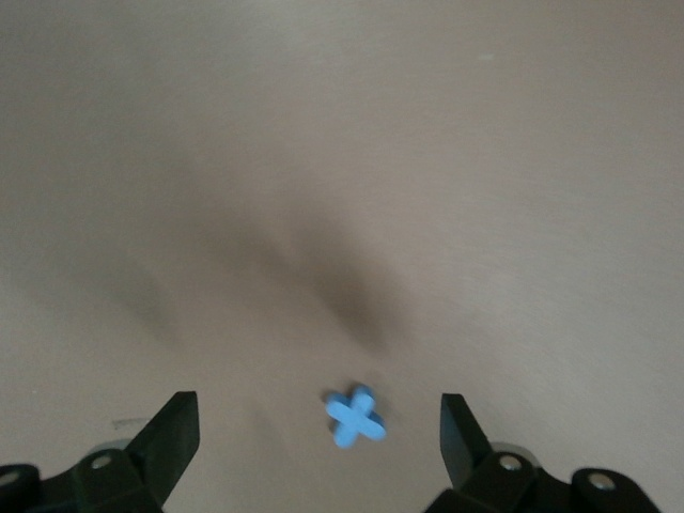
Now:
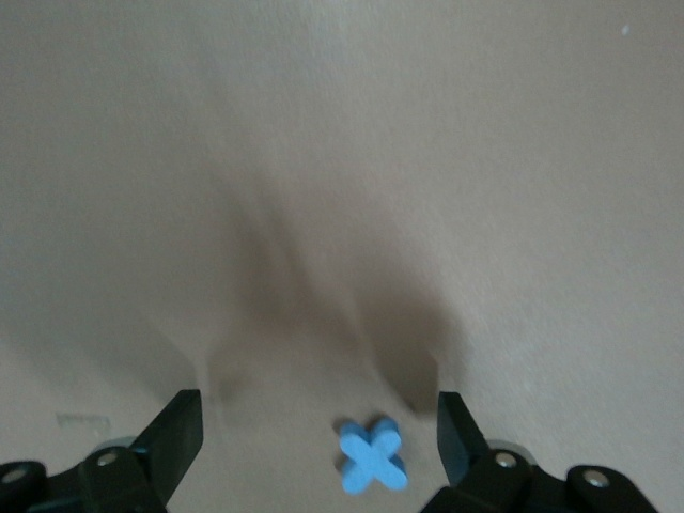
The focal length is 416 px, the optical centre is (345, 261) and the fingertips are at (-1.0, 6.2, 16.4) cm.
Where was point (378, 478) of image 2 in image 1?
[361, 431]
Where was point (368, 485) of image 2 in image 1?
[354, 438]
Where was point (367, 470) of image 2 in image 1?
[351, 427]
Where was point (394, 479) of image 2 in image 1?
[375, 431]
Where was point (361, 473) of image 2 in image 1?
[347, 430]
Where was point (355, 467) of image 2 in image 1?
[342, 426]
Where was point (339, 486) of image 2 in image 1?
[333, 443]
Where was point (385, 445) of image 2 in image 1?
[361, 405]
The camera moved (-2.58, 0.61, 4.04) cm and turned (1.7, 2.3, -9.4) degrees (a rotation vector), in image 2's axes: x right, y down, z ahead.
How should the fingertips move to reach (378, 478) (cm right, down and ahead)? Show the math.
In image 1: (361, 431)
Lens distortion: small
Without the rotation = (361, 431) rotated by (-1.7, -2.3, 9.4) degrees = (315, 445)
Parallax in x = 315 - 378 = -63 px
Pixels from centre = 315 - 345 = -30 px
Depth = (focal length · move right - pixels from centre · move ahead) / parallax = (416 · (-2.58) - (-30) · 4.04) / (-63) = (-1073.28 - (-121.2)) / (-63) = -952.08 / (-63) = 15.1 cm
Right of the camera = (x - centre x) · depth / focal length = (378 - 345) · 15.1 / 416 = 1.2 cm
Down from the camera = (y - centre y) · depth / focal length = (478 - 261) · 15.1 / 416 = 7.9 cm
Offset = (right, down, depth) - fingertips = (1.2, 7.9, 15.1) - (-1.0, 6.2, 16.4) = (2.2, 1.7, -1.3) cm
Is that point where the fingertips would close? maybe
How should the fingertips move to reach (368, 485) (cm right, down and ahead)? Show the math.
In image 1: (354, 438)
Lens distortion: small
Without the rotation = (354, 438) rotated by (-1.7, -2.3, 9.4) degrees = (307, 451)
Parallax in x = 307 - 368 = -61 px
Pixels from centre = 307 - 345 = -38 px
Depth = (focal length · move right - pixels from centre · move ahead) / parallax = (416 · (-2.58) - (-38) · 4.04) / (-61) = (-1073.28 - (-153.52)) / (-61) = -919.76 / (-61) = 15.1 cm
Right of the camera = (x - centre x) · depth / focal length = (368 - 345) · 15.1 / 416 = 0.8 cm
Down from the camera = (y - centre y) · depth / focal length = (485 - 261) · 15.1 / 416 = 8.1 cm
Offset = (right, down, depth) - fingertips = (0.8, 8.1, 15.1) - (-1.0, 6.2, 16.4) = (1.8, 1.9, -1.3) cm
Is that point where the fingertips would close? no
